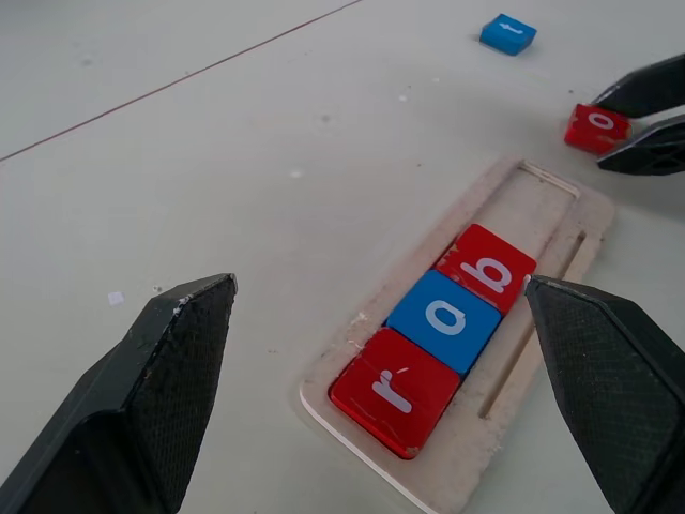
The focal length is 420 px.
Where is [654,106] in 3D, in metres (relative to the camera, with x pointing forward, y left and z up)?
(0.247, -0.186, 0.091)

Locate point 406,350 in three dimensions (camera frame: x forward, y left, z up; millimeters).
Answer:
(143, -22, -31)

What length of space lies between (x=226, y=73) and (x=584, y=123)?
212 mm

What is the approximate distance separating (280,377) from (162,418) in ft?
0.266

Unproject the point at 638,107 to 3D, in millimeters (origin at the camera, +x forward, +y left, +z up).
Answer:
(251, -179, 91)

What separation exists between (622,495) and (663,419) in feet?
0.053

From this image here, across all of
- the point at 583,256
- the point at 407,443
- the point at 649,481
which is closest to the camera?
the point at 649,481

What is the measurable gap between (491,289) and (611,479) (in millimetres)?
97

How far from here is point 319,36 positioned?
0.288m

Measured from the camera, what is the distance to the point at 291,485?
12.3 centimetres

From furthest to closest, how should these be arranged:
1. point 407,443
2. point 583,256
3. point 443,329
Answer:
point 583,256, point 443,329, point 407,443

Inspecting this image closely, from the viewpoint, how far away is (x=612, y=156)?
221 mm

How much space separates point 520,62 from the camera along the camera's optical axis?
0.298 m

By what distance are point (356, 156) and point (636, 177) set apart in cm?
15.6

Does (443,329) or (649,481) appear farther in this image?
(443,329)

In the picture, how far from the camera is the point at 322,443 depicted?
13.2 cm

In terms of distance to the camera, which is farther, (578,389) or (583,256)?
(583,256)

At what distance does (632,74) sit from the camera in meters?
0.248

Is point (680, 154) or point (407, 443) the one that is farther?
point (680, 154)

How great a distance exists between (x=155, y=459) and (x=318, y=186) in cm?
15.5

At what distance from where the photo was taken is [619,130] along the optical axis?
23.9cm

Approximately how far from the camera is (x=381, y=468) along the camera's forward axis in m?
0.124

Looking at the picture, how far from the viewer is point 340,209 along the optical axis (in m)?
0.195
